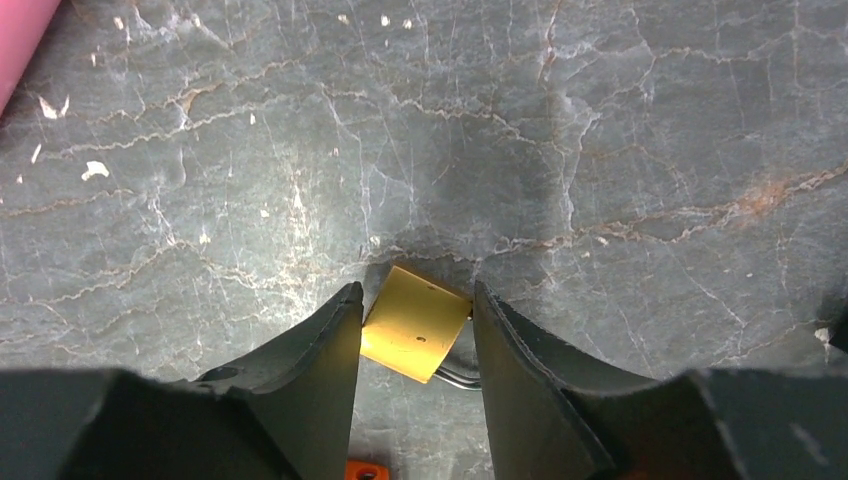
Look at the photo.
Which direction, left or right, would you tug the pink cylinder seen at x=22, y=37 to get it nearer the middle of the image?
Right
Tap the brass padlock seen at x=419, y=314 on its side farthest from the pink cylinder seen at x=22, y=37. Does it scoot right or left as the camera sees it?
Left
